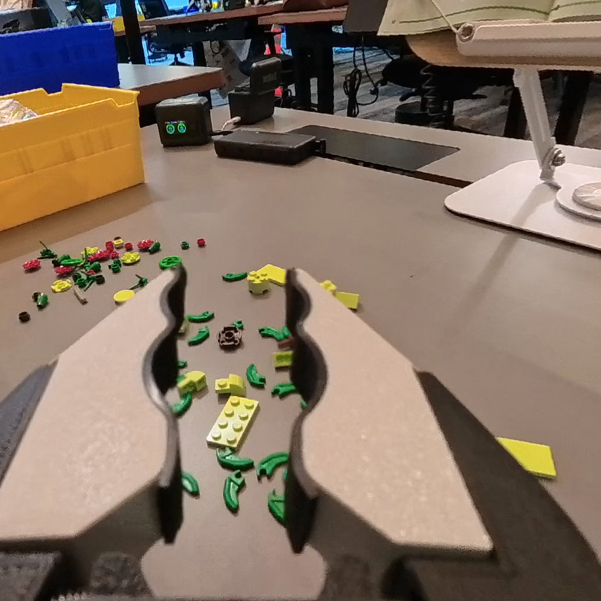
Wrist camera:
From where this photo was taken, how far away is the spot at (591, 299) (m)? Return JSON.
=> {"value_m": 0.324}
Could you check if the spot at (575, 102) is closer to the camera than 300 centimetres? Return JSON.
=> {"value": true}
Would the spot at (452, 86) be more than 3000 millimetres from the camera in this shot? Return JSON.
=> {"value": false}
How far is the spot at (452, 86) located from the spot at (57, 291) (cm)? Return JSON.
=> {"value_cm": 205.8}
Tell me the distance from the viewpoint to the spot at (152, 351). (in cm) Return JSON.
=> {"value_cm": 9.3}
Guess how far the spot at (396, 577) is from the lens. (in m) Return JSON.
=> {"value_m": 0.066}
